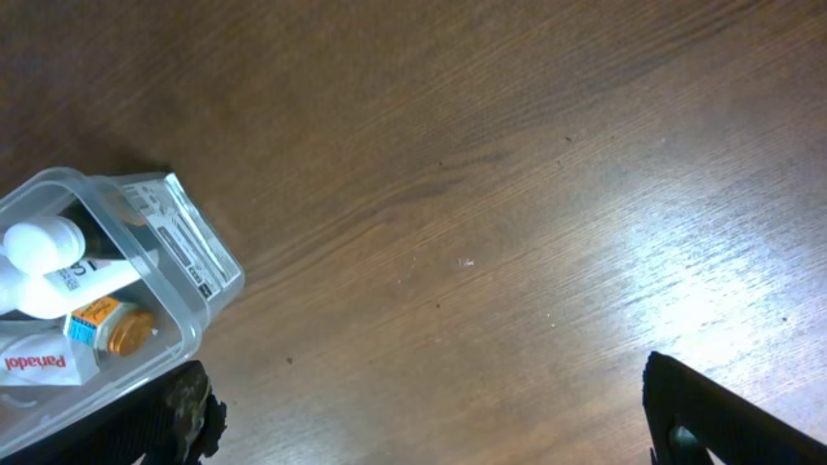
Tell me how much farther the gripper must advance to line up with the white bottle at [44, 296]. 13.7 centimeters.
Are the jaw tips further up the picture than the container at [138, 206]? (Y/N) N.
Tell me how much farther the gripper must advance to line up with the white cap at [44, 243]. 12.7 centimeters.
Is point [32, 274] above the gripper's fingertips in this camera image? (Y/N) Y.
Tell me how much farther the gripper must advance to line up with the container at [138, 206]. 17.4 centimeters.
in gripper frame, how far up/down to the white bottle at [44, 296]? Move the gripper 6.8 centimeters down.
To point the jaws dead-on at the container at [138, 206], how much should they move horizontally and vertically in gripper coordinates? You'd move 17.3 centimeters left and 2.4 centimeters down.
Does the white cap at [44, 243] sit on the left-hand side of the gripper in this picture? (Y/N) Y
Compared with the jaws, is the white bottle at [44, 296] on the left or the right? Left for the white bottle at [44, 296].
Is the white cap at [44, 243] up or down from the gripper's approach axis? Shift down.
